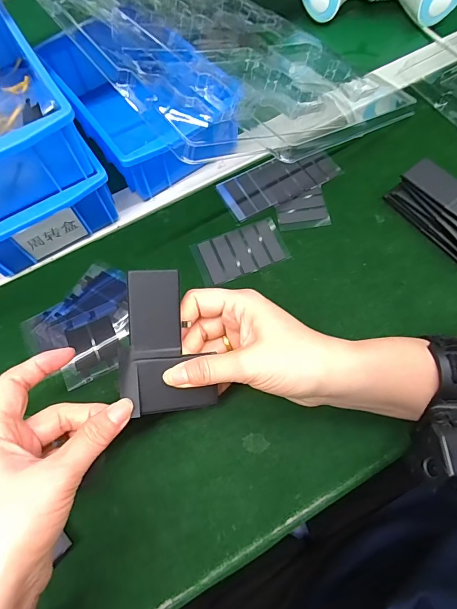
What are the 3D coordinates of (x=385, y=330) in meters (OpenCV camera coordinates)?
(0.136, 0.022, 0.314)

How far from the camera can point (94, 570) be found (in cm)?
25.5

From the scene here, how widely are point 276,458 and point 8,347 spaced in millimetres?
252

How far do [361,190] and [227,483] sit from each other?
11.91 inches

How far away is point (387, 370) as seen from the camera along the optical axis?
0.742 ft

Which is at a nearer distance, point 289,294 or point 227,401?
point 227,401

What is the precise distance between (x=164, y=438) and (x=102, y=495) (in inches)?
2.33

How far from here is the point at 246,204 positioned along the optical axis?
1.215ft

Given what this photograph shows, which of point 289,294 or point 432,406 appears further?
point 289,294

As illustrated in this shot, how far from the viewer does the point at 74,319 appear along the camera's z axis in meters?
0.328

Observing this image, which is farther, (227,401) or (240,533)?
(227,401)

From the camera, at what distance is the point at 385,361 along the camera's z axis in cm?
23.0

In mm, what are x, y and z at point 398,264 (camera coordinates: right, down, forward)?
(157, -37, 337)

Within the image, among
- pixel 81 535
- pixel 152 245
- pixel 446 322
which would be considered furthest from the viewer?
pixel 152 245

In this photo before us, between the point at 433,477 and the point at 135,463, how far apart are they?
0.665 feet

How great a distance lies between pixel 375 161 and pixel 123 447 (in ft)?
1.216

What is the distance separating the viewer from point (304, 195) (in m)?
0.371

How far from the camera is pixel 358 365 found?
0.742 feet

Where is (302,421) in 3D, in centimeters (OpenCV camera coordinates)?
(5.8, 9.2, 28.6)

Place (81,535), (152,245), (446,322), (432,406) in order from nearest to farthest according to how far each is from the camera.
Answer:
(432,406) → (81,535) → (446,322) → (152,245)

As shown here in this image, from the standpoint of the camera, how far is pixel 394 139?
0.398 meters

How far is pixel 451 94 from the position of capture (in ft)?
1.331

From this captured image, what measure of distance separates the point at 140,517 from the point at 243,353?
0.151m
